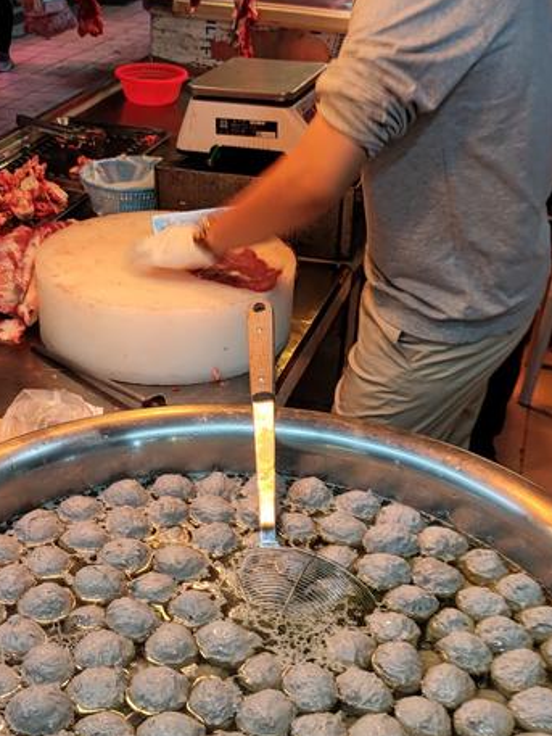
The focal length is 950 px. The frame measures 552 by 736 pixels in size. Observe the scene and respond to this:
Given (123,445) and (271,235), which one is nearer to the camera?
(123,445)

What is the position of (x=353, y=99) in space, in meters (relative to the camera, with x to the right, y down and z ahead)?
(0.13, -0.47, 1.75)

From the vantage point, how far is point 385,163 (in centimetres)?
206

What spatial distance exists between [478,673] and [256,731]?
0.32 meters

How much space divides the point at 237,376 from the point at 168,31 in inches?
115

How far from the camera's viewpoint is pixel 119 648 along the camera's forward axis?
1.20 metres

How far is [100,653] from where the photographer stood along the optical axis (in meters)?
1.18

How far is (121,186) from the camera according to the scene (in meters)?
3.00

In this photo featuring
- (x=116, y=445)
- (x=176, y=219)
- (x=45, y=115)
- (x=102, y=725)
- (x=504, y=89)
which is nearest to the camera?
(x=102, y=725)

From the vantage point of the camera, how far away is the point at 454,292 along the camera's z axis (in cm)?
216

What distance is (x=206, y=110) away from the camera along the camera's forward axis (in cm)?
292

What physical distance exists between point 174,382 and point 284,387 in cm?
27

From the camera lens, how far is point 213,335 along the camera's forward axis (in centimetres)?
230

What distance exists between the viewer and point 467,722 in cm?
114

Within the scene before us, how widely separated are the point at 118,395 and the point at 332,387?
1.11m

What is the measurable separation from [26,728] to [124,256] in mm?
1575

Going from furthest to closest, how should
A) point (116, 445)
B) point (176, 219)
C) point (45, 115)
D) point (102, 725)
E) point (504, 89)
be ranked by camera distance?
point (45, 115)
point (176, 219)
point (504, 89)
point (116, 445)
point (102, 725)

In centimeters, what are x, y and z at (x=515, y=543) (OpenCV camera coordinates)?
(35, 26, 139)

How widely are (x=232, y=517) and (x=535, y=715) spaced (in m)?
0.54

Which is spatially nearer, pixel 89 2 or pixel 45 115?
pixel 89 2

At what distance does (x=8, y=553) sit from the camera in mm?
1358

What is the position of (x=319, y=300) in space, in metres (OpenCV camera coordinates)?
(0.12, -0.19, 2.81)
